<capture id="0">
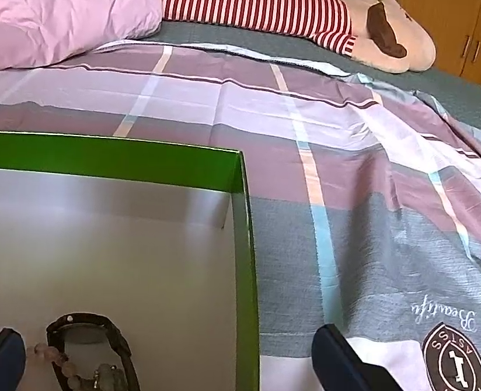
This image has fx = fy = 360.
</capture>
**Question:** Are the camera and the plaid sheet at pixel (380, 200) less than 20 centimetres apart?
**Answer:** no

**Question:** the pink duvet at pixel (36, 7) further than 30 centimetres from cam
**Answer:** yes

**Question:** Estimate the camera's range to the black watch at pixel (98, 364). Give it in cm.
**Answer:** 17.7

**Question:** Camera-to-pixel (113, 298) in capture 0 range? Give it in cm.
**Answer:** 21.6

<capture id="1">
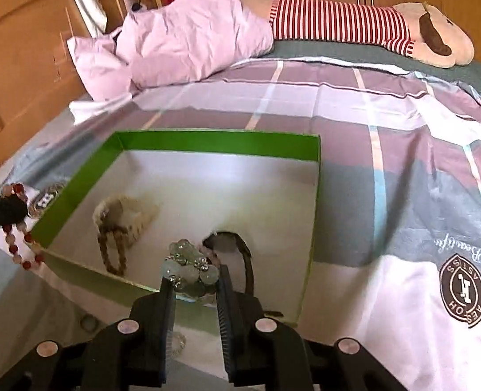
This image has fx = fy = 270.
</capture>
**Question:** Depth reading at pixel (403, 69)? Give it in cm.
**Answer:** 56.6

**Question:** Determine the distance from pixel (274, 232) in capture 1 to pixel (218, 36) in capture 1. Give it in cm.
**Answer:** 56.4

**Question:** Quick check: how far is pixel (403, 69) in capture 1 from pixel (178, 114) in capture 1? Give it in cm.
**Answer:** 58.5

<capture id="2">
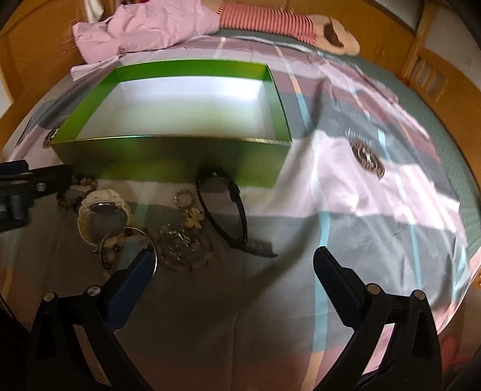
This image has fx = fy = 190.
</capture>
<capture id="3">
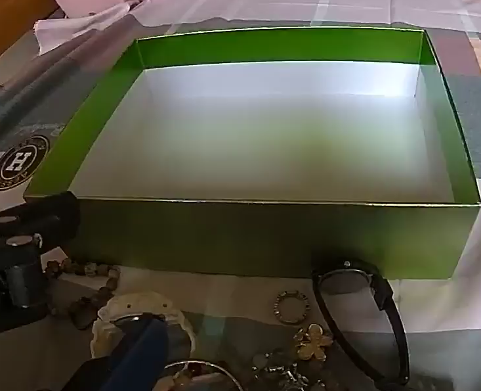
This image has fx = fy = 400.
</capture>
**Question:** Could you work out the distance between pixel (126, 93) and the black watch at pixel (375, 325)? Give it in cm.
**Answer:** 29.5

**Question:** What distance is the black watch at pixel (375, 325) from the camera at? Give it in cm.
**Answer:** 21.8

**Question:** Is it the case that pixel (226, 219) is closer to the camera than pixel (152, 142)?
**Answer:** yes

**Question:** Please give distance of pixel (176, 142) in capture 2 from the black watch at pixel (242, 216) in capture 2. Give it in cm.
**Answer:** 9.5

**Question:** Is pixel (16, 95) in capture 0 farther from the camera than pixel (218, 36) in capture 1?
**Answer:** no

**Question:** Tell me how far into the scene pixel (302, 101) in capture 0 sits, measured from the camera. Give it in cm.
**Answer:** 54.6

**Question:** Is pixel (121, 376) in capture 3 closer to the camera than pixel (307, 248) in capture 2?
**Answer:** yes

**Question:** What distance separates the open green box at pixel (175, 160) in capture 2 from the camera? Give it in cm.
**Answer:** 17.8

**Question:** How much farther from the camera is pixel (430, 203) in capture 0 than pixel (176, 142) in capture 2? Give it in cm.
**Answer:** 23.0

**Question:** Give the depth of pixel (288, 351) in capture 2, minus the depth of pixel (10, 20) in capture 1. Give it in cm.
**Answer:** -23.9

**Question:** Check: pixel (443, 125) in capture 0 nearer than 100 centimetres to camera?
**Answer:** yes

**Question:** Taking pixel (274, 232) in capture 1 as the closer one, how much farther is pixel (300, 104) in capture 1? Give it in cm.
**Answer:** 20.3

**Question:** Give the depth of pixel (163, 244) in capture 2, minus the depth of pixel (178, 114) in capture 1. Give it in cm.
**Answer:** -34.6

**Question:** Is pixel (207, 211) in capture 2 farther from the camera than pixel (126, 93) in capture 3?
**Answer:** no

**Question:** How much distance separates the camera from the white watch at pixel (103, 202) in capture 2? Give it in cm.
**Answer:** 15.5

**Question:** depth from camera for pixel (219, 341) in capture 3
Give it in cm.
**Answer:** 23.1

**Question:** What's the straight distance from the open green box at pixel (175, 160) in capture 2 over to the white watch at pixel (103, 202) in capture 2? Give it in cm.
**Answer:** 8.6

